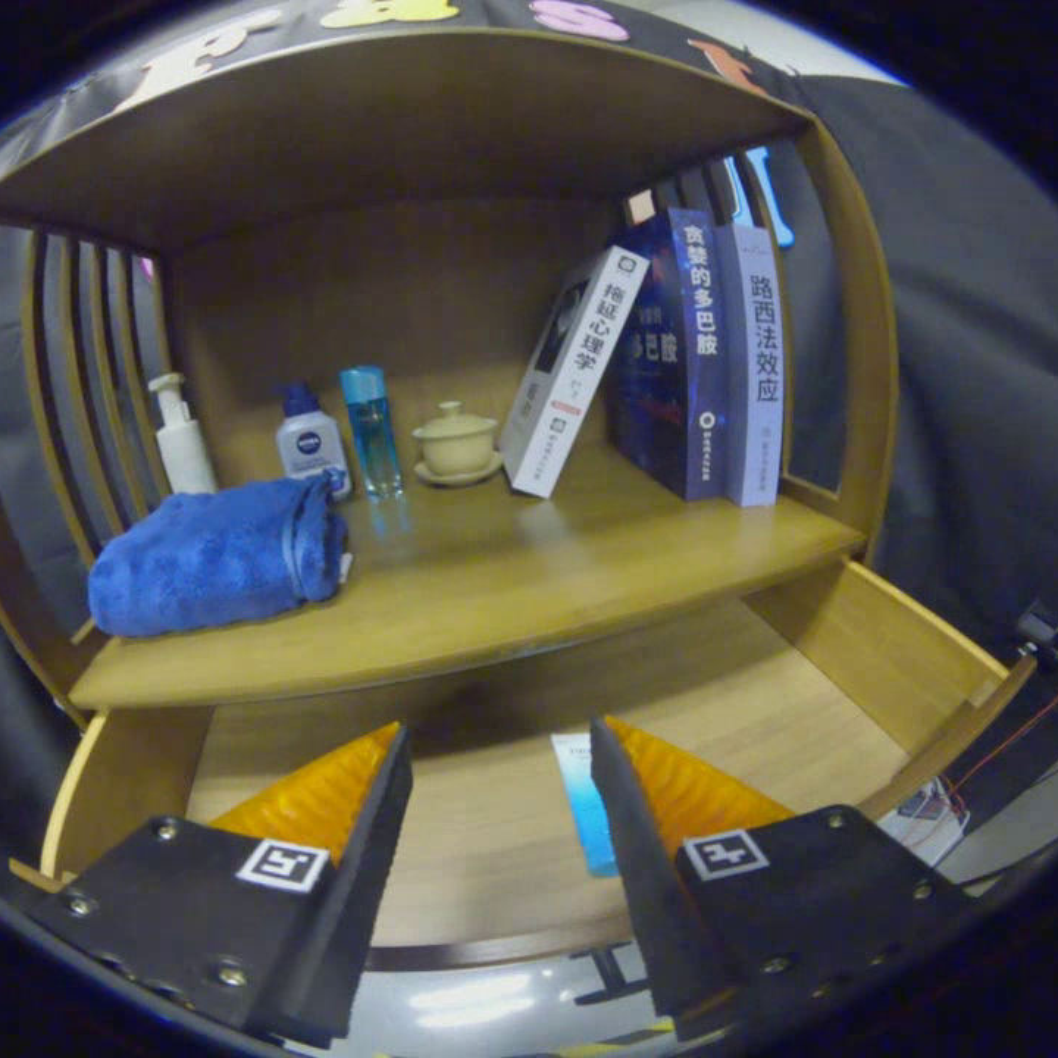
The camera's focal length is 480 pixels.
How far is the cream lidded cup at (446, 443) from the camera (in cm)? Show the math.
True size ≈ 7.1 cm
Opposite edges: (416, 445), (494, 442)
Size in pixels = √((494 − 416)² + (445 − 442)²) = 78 px
Depth = focal length × true size / size in pixels = 480 × 7.1 / 78 = 43.7 cm
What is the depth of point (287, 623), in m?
0.26
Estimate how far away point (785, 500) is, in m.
0.34
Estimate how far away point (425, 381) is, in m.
0.49
